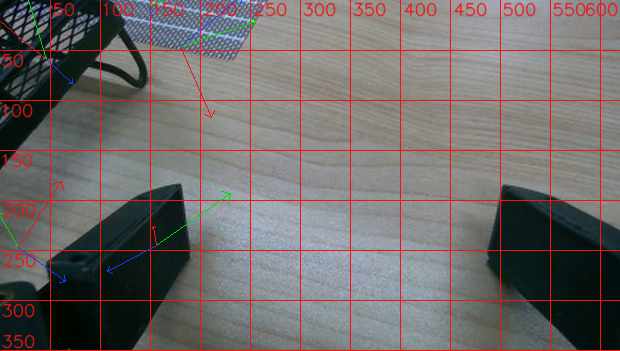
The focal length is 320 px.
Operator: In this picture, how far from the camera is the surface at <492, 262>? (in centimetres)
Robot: 9.3
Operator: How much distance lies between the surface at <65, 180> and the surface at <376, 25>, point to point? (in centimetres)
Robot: 13.8
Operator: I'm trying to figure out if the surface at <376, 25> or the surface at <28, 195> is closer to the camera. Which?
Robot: surface at <28, 195>
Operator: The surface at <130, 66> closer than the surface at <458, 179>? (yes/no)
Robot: no
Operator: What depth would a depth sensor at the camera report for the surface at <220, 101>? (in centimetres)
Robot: 12.3
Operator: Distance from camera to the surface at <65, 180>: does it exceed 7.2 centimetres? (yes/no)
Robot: yes
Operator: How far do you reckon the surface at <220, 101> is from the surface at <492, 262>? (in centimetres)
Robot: 10.8
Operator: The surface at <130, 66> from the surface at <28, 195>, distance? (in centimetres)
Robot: 6.2
